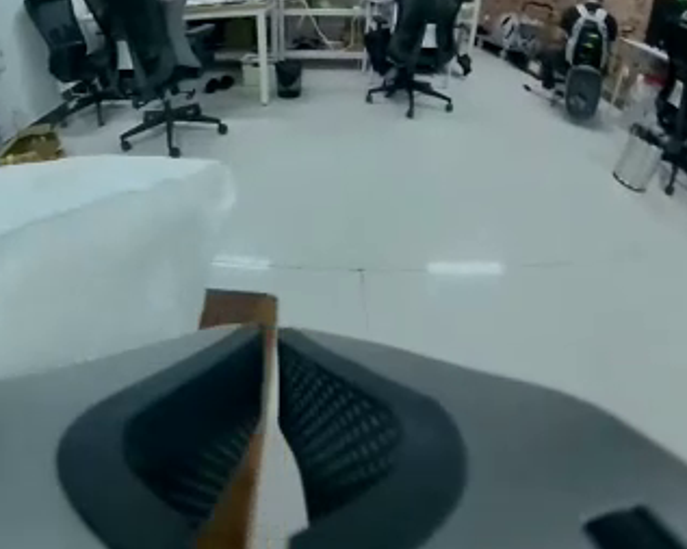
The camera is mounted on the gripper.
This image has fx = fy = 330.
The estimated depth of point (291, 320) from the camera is 1.1 metres.
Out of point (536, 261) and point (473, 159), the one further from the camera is point (473, 159).
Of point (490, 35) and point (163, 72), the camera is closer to point (163, 72).
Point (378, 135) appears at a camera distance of 1.9 metres.
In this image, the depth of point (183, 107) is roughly 1.7 metres.
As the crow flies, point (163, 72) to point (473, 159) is 1.8 metres.
